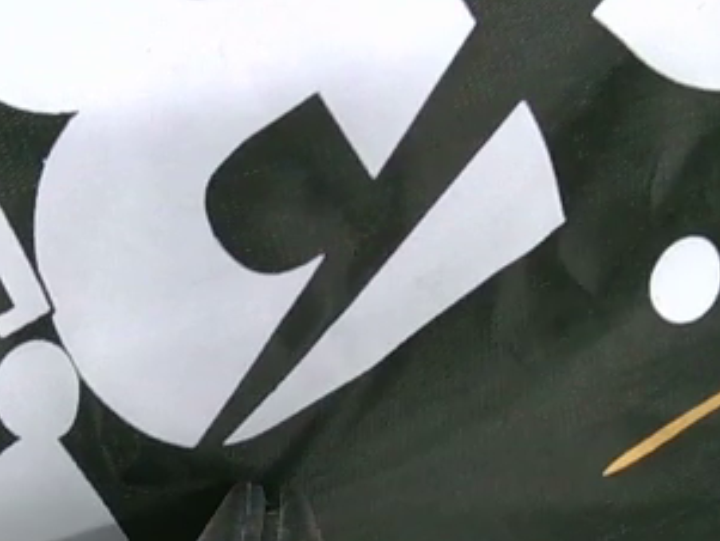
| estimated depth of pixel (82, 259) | 0.135 m |
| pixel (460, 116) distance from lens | 0.156 m |
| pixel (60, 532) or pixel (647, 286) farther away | pixel (647, 286) |
